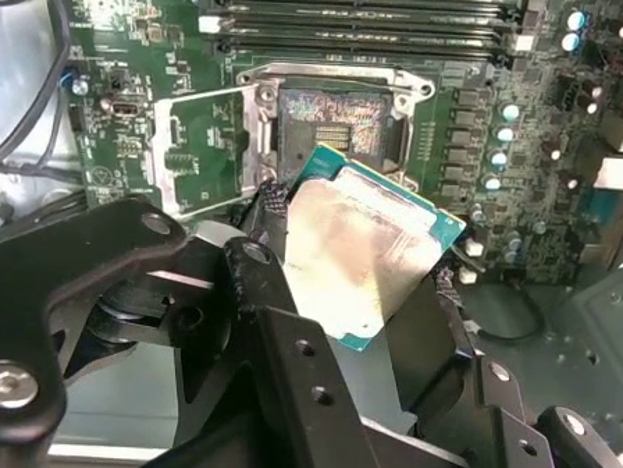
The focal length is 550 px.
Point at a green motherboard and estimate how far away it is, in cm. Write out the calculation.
Position in the image: (451, 73)
Edges: (71, 120), (604, 120)
Apparent size = 604 − 71 = 533 px
Physical size ≈ 28.5 cm
Depth = focal length × physical size ÷ apparent size = 550 × 28.5 ÷ 533 = 29.4 cm
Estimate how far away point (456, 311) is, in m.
0.138
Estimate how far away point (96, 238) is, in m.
0.090
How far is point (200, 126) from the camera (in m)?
0.300
